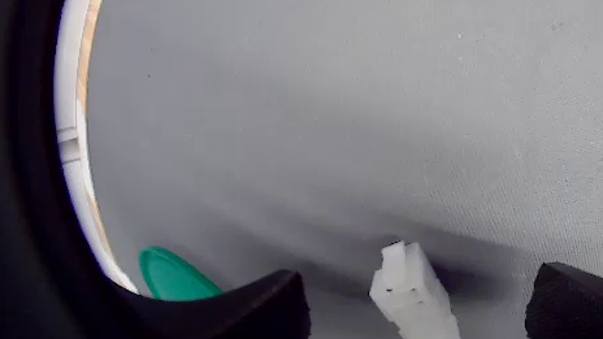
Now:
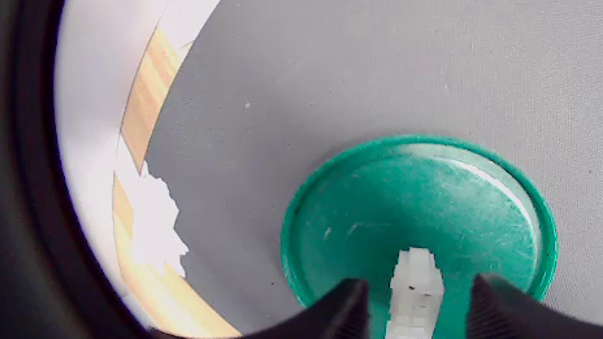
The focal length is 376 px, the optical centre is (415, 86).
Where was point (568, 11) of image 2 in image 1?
[164, 142]
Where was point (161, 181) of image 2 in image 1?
[126, 274]
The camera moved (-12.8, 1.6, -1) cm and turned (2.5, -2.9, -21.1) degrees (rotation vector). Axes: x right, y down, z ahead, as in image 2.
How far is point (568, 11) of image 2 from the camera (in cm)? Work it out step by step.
In image 1: (164, 142)
Lens distortion: too large to triangulate
Estimated depth ≈ 10.3 cm
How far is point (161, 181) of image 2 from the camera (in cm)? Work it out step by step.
In image 1: (126, 274)
Lens distortion: too large to triangulate
Estimated depth ≈ 10.6 cm
